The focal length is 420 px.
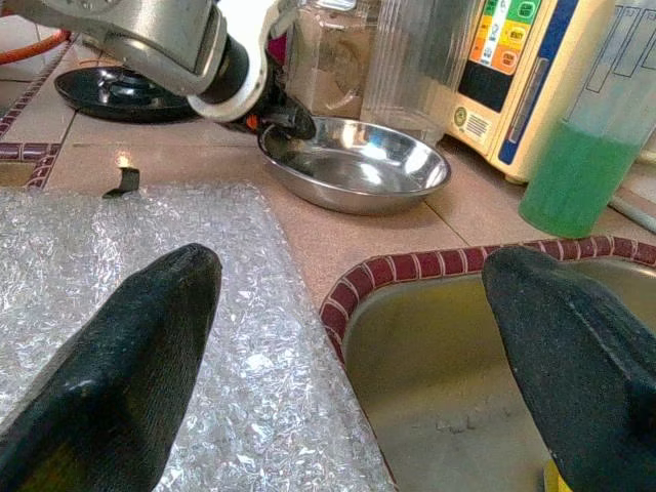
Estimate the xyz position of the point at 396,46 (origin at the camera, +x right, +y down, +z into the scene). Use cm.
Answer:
(6.8, -19.4, 40.7)

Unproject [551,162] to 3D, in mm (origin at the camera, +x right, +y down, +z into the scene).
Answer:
(179, -63, 325)

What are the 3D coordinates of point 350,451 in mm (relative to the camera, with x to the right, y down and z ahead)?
(7, 72, 138)

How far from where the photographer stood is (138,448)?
6.1 cm

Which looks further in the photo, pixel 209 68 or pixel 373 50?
pixel 373 50

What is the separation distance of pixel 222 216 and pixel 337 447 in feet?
0.53

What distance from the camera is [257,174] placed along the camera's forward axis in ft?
1.14

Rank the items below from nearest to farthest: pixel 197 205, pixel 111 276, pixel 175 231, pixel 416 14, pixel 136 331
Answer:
pixel 136 331 → pixel 111 276 → pixel 175 231 → pixel 197 205 → pixel 416 14

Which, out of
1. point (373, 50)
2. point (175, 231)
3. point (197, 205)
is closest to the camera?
point (175, 231)

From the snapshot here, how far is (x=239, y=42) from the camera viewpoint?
28.1 cm

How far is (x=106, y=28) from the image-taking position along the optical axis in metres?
0.21

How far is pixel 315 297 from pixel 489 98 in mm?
283

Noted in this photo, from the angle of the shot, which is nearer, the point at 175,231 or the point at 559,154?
the point at 175,231

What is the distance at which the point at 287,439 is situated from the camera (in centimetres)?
13.9

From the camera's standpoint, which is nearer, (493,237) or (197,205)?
(197,205)

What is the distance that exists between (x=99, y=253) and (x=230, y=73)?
5.63 inches

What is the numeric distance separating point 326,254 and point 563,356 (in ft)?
0.67

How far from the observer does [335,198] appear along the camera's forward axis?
30.3 centimetres

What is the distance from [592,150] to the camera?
0.982ft

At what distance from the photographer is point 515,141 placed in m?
0.37

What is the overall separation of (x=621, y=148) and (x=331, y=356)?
0.878 ft

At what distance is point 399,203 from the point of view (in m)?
0.31

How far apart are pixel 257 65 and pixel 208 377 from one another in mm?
213
